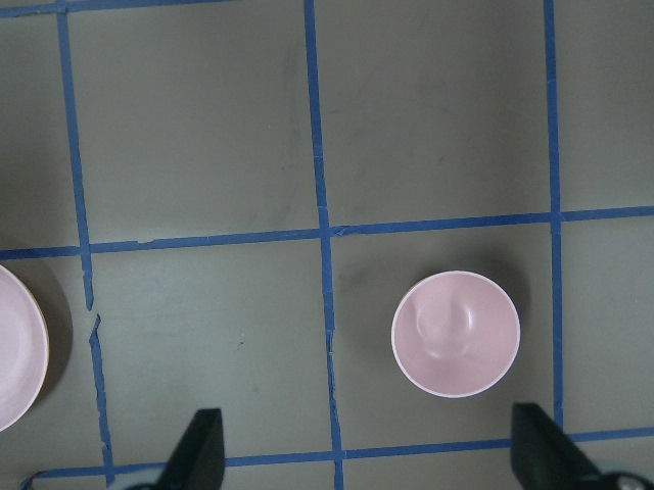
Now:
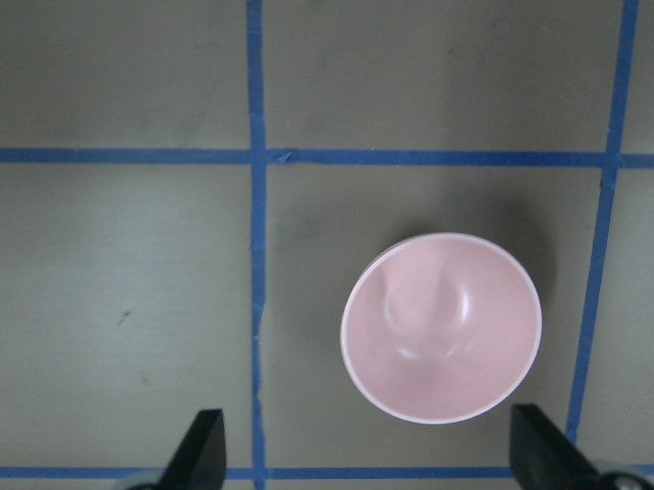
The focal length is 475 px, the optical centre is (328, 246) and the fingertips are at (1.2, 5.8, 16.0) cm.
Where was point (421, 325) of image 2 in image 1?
[442, 335]
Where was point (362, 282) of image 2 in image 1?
[400, 309]
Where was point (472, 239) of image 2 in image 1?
[469, 274]
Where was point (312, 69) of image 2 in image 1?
[355, 176]
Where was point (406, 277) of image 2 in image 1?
[428, 303]
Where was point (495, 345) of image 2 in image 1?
[492, 344]
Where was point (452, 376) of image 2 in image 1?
[465, 367]
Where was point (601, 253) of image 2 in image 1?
[558, 279]
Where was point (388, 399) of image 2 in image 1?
[426, 384]
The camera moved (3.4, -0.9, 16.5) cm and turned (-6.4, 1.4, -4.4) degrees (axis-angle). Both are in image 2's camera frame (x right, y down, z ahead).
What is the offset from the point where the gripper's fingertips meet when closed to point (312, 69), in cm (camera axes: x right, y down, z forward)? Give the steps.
Match in image 1: (355, 176)
Lens distortion: small
Corrected for the turn = (355, 176) rotated by (6.4, -1.4, 4.4) degrees = (351, 123)
Disparity in y = 123 - 69 = 54 px
Pixels from centre = 123 - 246 = -123 px
Depth = (focal length * move down - pixels from centre * move ahead) / disparity = (475 * (-0.9) - (-123) * 16.5) / 54 = (-427.5 - (-2029.5)) / 54 = 1602 / 54 = 29.7 cm
Right of the camera = (x - centre x) * depth / focal length = (312 - 328) * 29.7 / 475 = -1.0 cm
Down from the camera = (y - centre y) * depth / focal length = (69 - 246) * 29.7 / 475 = -11.1 cm
Offset = (right, down, depth) - fingertips = (-1.0, -11.1, 29.7) - (1.2, 5.8, 16.0) = (-2.2, -16.9, 13.7) cm
Between the fingers? no
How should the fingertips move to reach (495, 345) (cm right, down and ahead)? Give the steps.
Match in image 1: (492, 344)
Lens distortion: small
Corrected for the turn = (492, 344) rotated by (6.4, -1.4, 4.4) degrees = (471, 301)
Disparity in y = 301 - 345 = -44 px
Pixels from centre = 301 - 246 = 55 px
Depth = (focal length * move down - pixels from centre * move ahead) / disparity = (475 * (-0.9) - 55 * 16.5) / (-44) = (-427.5 - 907.5) / (-44) = -1335 / (-44) = 30.3 cm
Right of the camera = (x - centre x) * depth / focal length = (495 - 328) * 30.3 / 475 = 10.7 cm
Down from the camera = (y - centre y) * depth / focal length = (345 - 246) * 30.3 / 475 = 6.3 cm
Offset = (right, down, depth) - fingertips = (10.7, 6.3, 30.3) - (1.2, 5.8, 16.0) = (9.5, 0.5, 14.3) cm
Between the fingers? no
